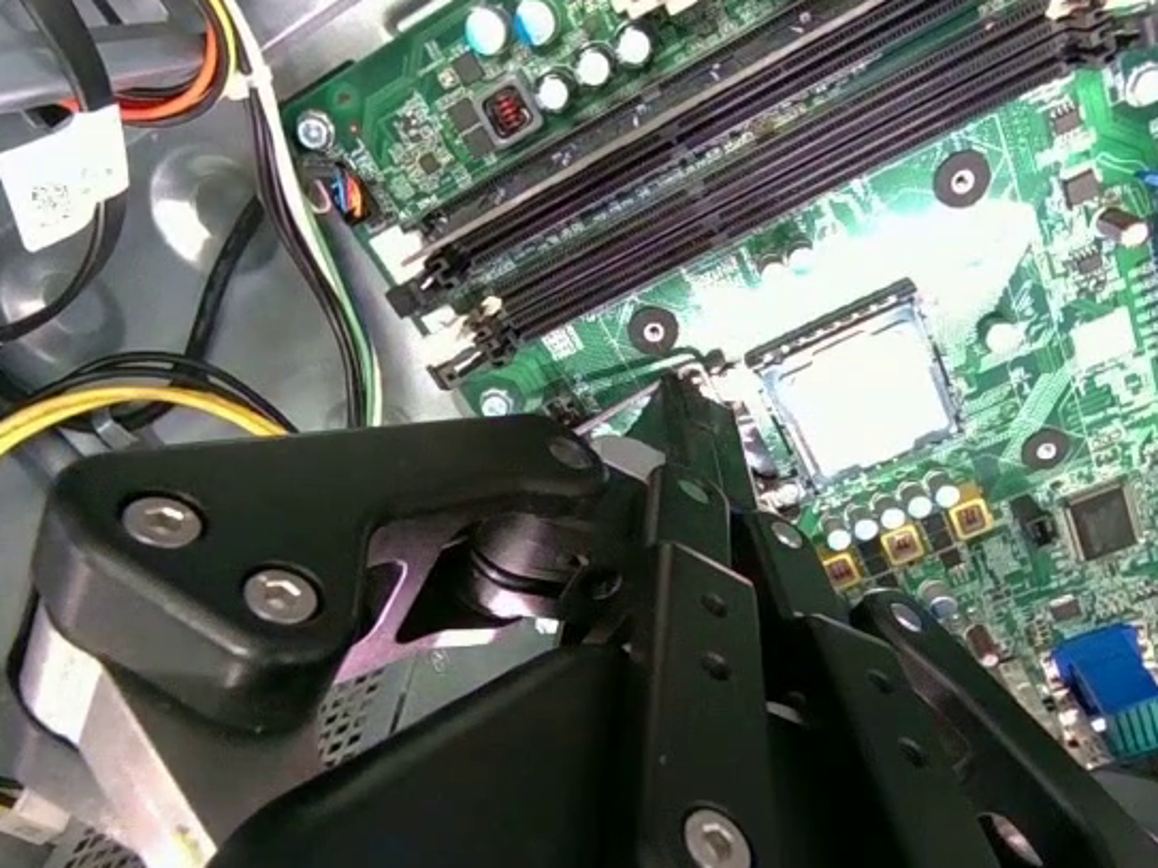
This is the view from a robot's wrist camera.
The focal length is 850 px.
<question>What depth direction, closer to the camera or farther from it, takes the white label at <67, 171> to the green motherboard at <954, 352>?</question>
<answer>Farther.</answer>
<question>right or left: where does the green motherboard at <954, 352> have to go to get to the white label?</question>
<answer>Left.</answer>
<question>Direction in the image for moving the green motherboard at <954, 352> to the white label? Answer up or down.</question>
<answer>Up.</answer>
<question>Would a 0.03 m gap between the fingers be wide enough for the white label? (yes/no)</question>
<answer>Yes.</answer>
